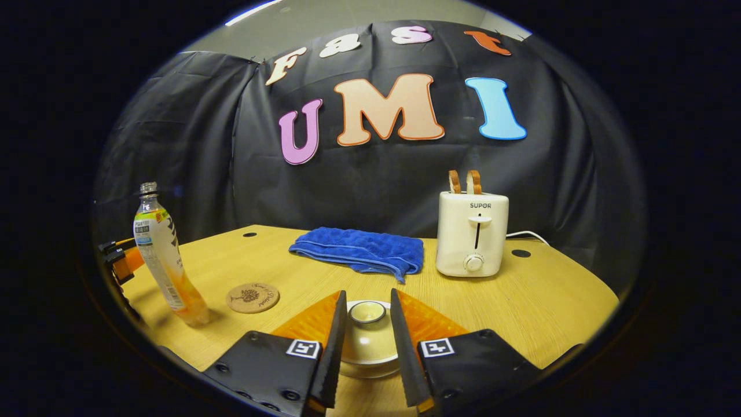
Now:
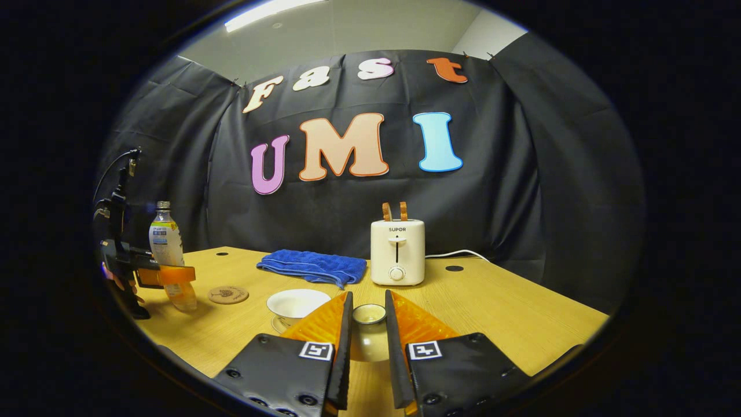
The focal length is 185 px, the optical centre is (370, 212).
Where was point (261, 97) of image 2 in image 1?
[285, 68]
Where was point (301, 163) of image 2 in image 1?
[339, 126]
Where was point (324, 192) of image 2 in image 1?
[368, 158]
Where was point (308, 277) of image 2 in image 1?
[357, 266]
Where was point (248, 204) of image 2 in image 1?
[278, 176]
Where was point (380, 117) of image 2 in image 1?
[428, 78]
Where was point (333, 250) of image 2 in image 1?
[380, 226]
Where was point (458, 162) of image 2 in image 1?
[522, 131]
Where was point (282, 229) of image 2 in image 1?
[319, 203]
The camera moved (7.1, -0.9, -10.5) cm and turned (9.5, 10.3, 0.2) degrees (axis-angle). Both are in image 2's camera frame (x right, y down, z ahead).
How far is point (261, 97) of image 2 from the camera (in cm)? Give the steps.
In image 1: (285, 68)
Lens distortion: too large to triangulate
Depth by eye: about 81.5 cm
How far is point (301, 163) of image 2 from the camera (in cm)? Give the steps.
In image 1: (339, 126)
Lens distortion: too large to triangulate
Depth by eye: about 75.4 cm
